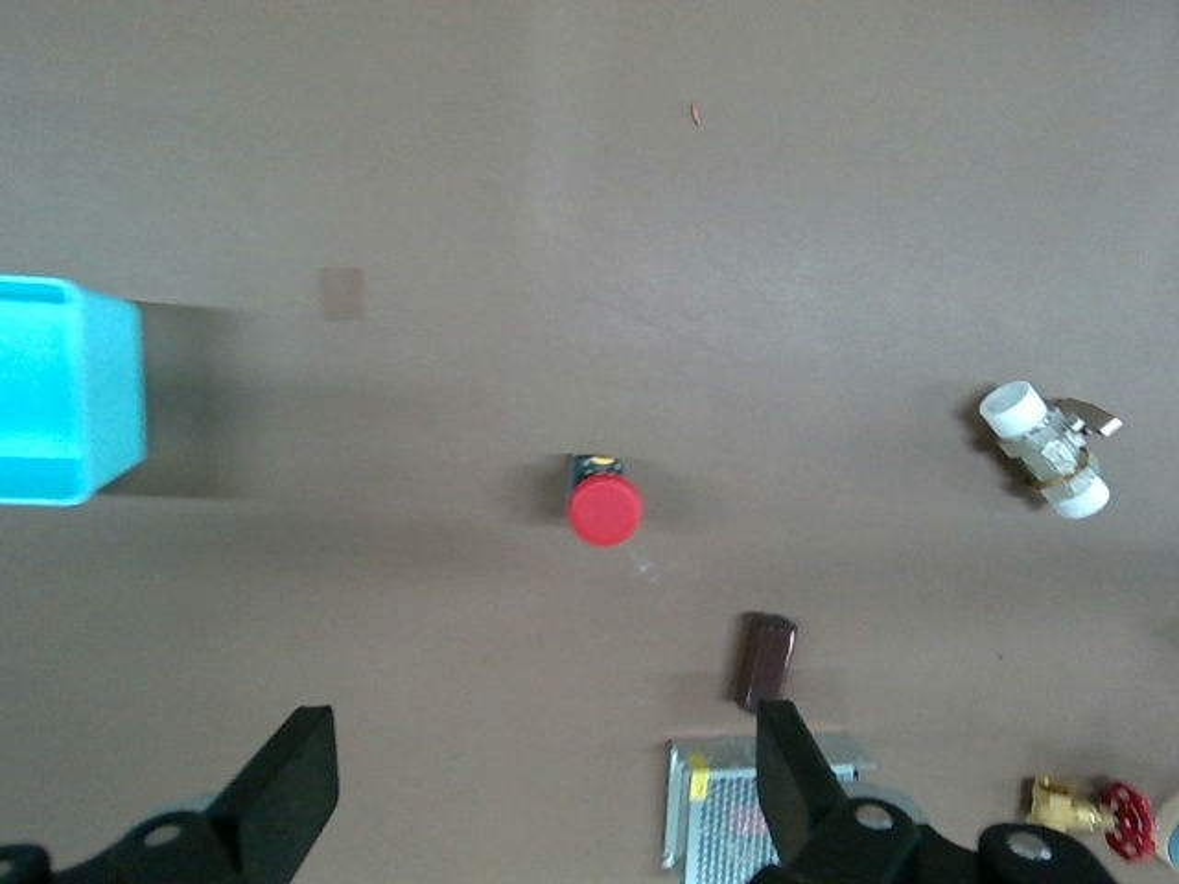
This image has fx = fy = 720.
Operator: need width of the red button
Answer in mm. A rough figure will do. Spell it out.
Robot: Thirty-nine millimetres
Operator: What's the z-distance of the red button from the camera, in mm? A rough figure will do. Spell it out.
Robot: Three hundred seventy millimetres
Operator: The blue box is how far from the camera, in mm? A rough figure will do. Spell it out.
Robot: Three hundred thirty-nine millimetres
